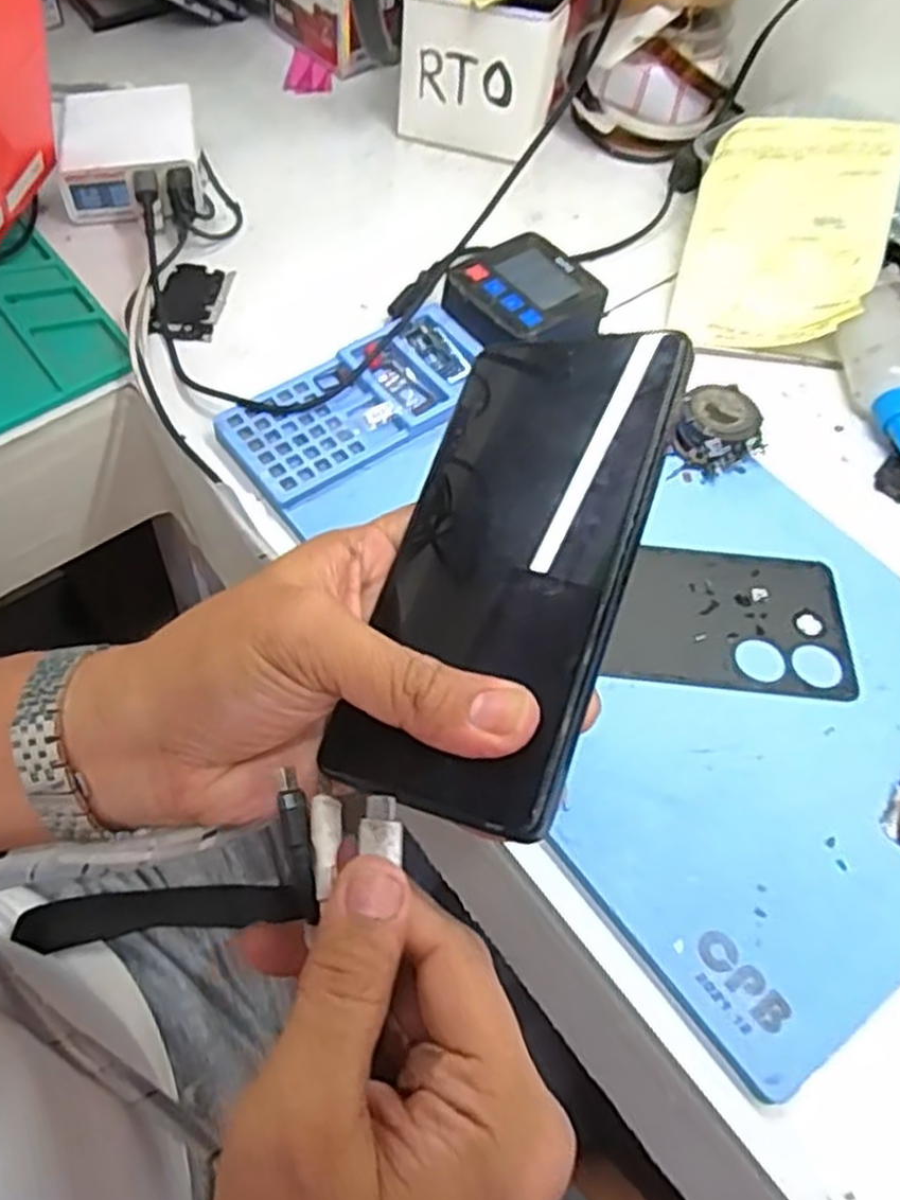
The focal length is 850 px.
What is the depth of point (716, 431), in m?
0.422
